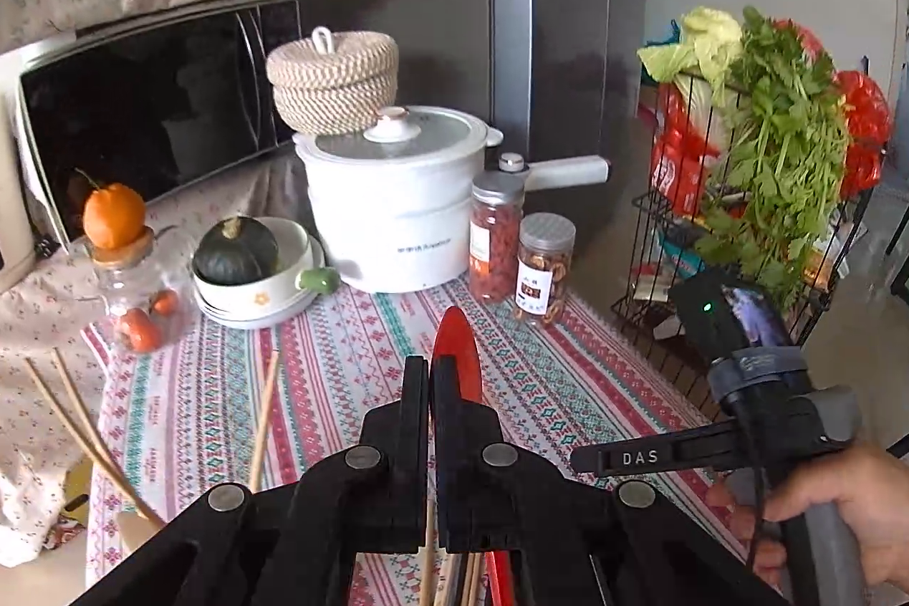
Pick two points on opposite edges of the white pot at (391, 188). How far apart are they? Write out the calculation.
Physical size ≈ 22.5 cm
Edges: (390, 107), (436, 285)
Size in pixels = √((436 - 390)² + (285 - 107)²) = 184 px
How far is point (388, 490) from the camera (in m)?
0.074
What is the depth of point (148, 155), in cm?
52.2
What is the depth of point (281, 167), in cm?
76.3
